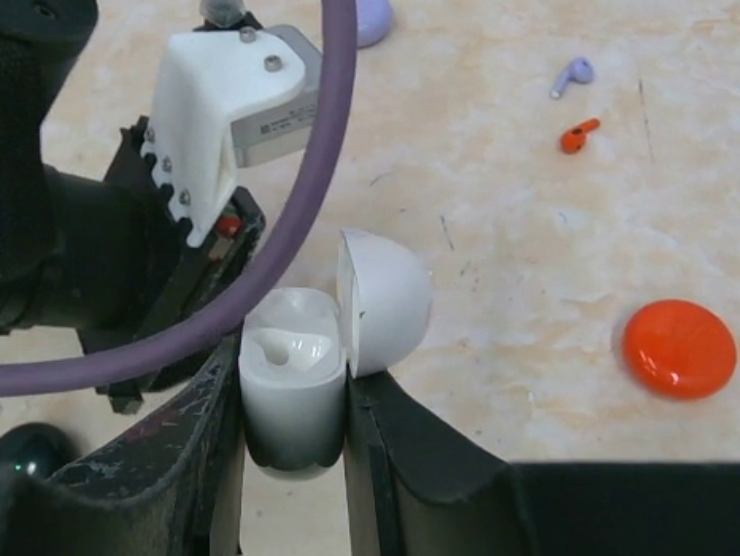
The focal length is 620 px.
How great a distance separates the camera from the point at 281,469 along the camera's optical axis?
0.12m

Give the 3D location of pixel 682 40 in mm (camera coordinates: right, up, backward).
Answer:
(204, 156, -421)

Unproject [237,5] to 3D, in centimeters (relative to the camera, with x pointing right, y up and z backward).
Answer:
(-4.5, 9.2, -20.6)

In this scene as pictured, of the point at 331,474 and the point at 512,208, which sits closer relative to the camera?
the point at 331,474

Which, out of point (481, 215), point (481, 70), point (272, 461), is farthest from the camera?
point (481, 70)

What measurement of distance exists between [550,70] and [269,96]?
28.2 centimetres

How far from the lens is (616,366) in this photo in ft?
1.05

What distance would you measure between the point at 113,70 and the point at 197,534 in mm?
454

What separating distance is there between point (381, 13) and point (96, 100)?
215 millimetres

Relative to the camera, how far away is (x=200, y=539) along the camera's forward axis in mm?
74

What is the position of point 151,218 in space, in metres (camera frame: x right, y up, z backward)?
(-0.082, 0.022, -0.226)

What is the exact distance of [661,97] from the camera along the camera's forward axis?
39.9cm

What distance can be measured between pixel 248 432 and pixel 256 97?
0.11 m

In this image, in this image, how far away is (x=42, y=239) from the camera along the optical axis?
178mm

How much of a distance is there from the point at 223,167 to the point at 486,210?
0.20 meters

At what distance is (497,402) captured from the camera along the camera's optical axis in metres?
0.32

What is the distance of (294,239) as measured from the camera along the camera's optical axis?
0.13m

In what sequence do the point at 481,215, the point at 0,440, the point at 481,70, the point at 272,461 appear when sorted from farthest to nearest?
the point at 481,70, the point at 481,215, the point at 0,440, the point at 272,461

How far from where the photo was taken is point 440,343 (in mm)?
332

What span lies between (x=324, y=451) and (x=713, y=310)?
0.28m

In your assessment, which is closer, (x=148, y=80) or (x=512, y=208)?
(x=512, y=208)

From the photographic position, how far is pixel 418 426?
3.69 inches

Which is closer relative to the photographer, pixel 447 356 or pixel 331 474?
pixel 331 474
